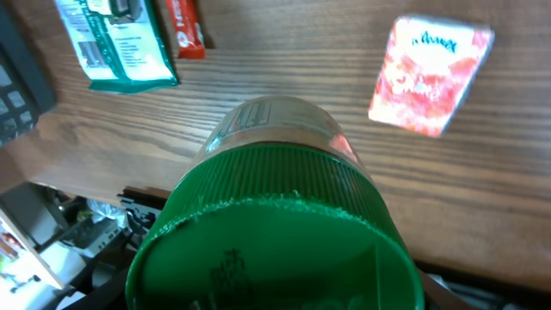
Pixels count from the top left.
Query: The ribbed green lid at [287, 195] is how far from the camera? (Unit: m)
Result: About 0.053 m from the camera.
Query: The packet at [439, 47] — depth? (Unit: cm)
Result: Close to 17.3 cm.
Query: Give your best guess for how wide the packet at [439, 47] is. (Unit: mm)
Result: Probably around 55 mm.
